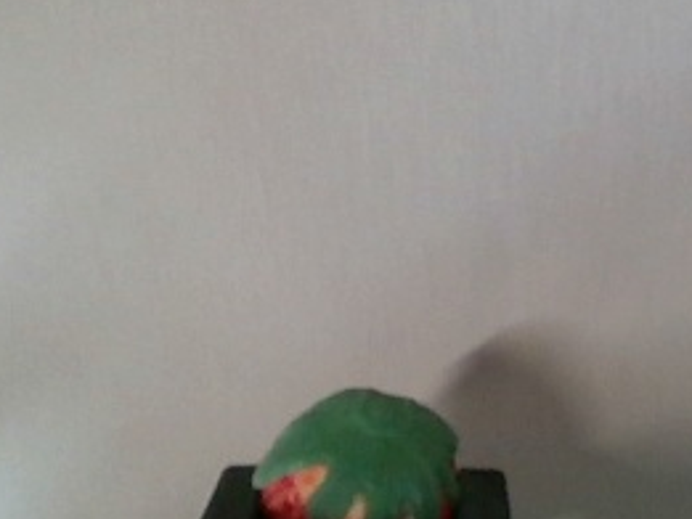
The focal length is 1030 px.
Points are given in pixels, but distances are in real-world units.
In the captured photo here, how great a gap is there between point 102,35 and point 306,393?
0.08 metres

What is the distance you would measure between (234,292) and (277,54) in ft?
0.16

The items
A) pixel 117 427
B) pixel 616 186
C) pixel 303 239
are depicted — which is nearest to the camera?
pixel 616 186

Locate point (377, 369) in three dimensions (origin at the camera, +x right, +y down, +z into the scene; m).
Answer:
(0.006, 0.020, 0.189)

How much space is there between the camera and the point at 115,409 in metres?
0.24

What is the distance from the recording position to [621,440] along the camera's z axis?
6.51 inches

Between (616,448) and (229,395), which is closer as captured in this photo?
(616,448)

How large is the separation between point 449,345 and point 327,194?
0.112ft

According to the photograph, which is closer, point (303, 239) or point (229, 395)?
point (303, 239)

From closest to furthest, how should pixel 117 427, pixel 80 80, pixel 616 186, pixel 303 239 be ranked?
1. pixel 616 186
2. pixel 303 239
3. pixel 80 80
4. pixel 117 427

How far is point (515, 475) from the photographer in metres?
0.18

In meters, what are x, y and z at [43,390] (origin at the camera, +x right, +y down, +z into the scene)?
(-0.070, 0.030, 0.249)

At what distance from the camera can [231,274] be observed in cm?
20.3

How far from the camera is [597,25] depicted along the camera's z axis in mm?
146

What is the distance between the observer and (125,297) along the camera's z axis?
0.730ft

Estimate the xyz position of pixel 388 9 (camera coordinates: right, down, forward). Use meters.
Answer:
(0.007, -0.041, 0.165)

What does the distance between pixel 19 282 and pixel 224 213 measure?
0.222ft

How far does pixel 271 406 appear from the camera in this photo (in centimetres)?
20.8

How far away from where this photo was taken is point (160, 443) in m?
0.23

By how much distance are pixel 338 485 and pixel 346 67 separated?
0.07 meters

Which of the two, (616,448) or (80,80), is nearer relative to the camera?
(616,448)

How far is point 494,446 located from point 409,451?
0.04 meters

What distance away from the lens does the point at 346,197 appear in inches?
7.15
